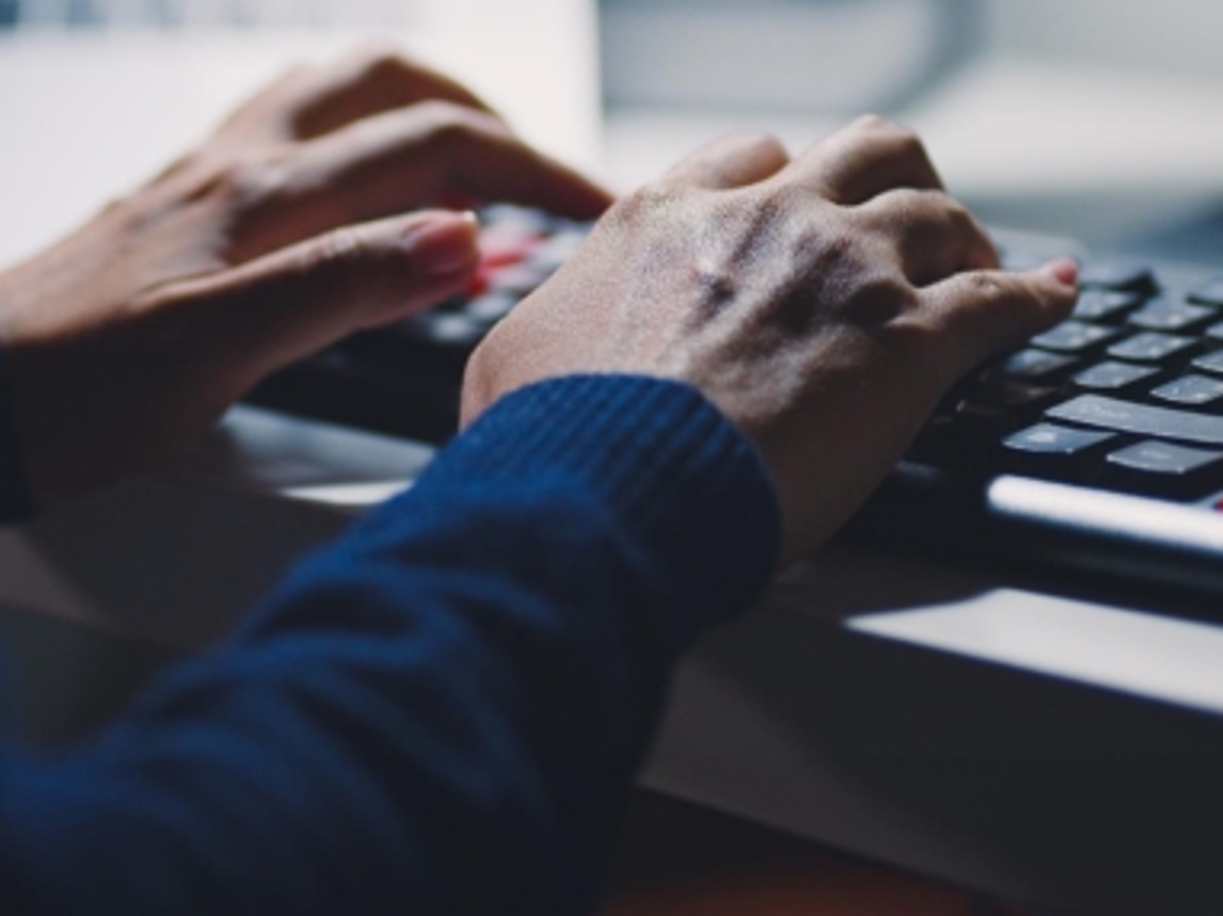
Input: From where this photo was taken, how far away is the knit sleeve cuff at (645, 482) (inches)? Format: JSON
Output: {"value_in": 28.4}
